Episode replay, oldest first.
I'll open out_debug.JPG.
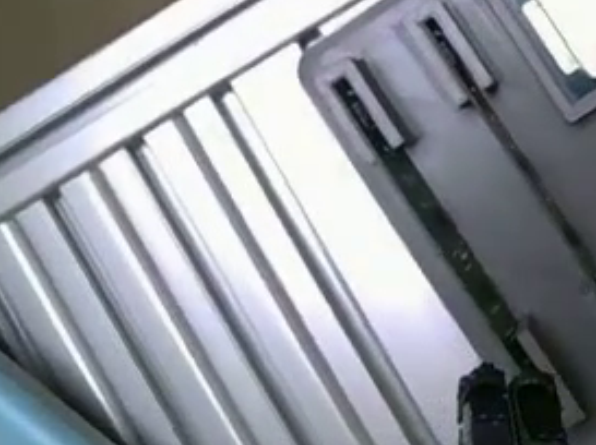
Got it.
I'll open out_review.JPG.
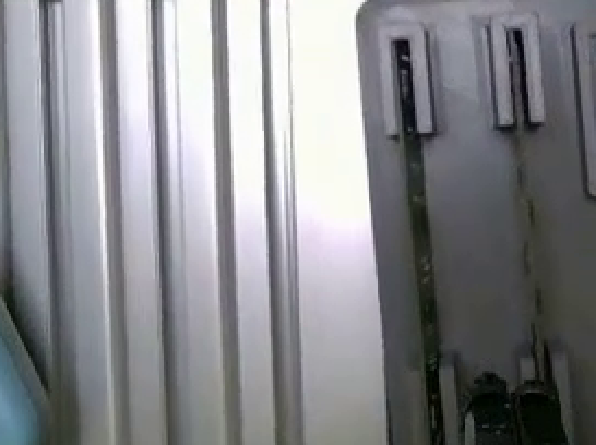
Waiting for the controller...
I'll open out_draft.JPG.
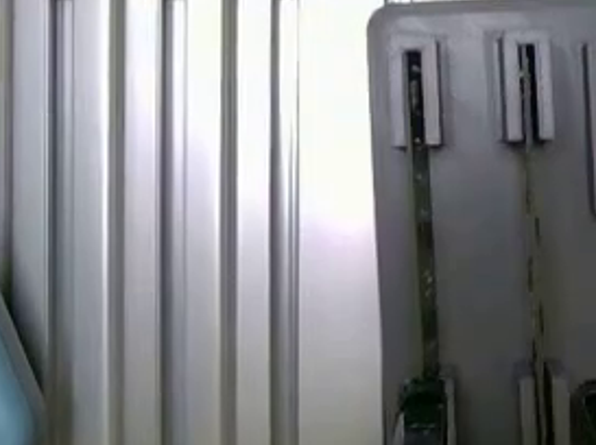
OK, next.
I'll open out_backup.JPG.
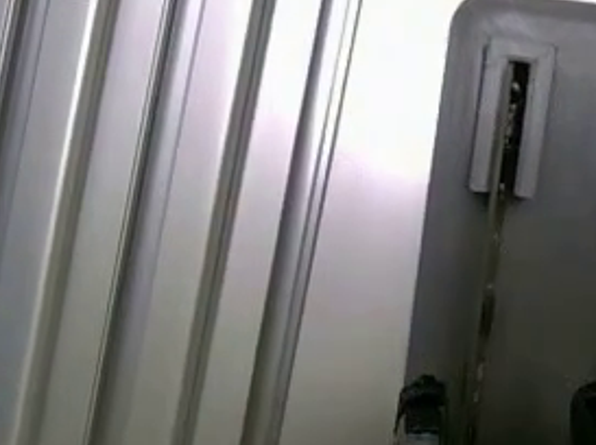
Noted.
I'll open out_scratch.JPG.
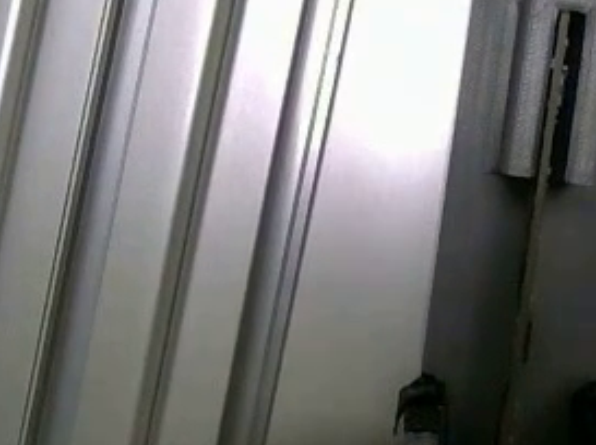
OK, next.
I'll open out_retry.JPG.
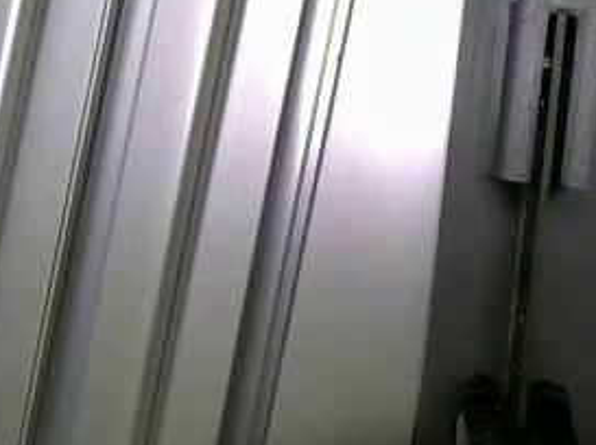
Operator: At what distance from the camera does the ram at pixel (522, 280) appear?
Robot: Approx. 16.6 centimeters.
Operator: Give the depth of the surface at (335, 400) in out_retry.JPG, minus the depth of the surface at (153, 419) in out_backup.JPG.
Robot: -5.4 centimeters.
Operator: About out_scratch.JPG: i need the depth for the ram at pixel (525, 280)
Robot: Approx. 16.3 centimeters.
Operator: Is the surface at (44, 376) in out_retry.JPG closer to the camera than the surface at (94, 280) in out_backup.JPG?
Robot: Yep.
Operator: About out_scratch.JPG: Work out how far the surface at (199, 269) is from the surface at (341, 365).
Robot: Approx. 3.5 centimeters.
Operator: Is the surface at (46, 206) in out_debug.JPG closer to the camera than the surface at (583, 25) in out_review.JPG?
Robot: Nope.
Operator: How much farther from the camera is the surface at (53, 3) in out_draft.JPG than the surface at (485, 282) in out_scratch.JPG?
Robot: 14.6 centimeters.
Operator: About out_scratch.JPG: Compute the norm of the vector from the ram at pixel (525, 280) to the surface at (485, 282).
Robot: Approx. 0.9 centimeters.
